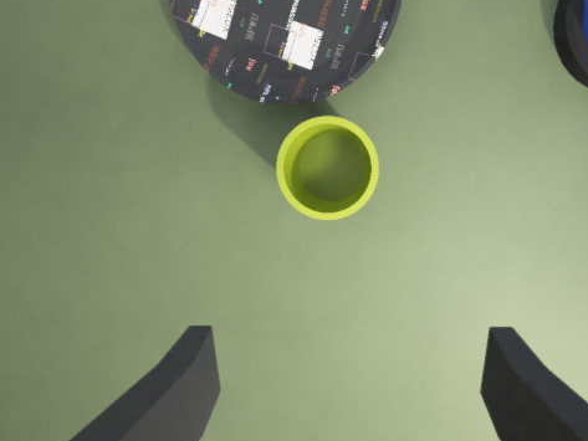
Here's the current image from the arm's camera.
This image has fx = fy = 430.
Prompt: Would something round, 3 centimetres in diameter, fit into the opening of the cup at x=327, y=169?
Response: Yep.

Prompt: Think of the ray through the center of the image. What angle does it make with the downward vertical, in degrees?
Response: 11

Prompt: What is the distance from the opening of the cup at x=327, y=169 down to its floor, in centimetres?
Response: 6

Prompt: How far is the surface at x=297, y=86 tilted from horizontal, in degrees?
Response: 31

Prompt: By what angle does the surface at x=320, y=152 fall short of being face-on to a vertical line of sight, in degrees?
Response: 0

